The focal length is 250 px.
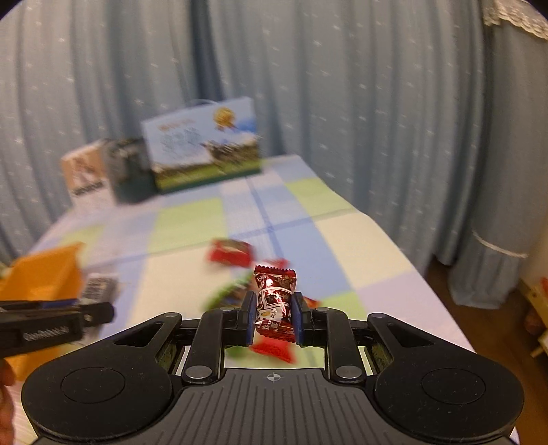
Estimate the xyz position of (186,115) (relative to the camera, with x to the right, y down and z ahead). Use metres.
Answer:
(-0.208, -0.293, 0.544)

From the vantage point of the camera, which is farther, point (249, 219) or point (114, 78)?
point (114, 78)

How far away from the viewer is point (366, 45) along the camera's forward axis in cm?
69.2

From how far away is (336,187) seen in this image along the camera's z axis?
3.120ft

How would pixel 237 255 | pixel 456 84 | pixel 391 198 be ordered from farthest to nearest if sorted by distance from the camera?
1. pixel 391 198
2. pixel 456 84
3. pixel 237 255

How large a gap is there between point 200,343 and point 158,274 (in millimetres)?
343

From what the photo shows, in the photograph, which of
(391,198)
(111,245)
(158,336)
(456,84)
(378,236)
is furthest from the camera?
(391,198)

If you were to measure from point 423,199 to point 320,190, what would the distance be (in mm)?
751

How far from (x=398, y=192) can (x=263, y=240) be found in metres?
0.902

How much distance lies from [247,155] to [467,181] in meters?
1.082

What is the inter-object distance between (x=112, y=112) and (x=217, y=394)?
929 millimetres

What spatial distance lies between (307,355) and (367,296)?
108mm

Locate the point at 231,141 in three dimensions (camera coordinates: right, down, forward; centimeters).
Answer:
(-10.4, -23.8, 60.1)

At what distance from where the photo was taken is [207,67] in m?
0.639

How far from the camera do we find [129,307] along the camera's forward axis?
0.317 metres

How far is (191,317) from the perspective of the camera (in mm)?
299

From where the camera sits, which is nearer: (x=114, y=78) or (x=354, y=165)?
(x=114, y=78)

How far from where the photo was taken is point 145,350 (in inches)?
2.47

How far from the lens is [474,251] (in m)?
0.968

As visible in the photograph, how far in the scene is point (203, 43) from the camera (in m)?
0.588

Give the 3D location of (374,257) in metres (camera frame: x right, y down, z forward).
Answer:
(0.148, 0.029, 0.353)

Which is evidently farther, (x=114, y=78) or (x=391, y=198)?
(x=391, y=198)

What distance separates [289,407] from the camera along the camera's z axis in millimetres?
45
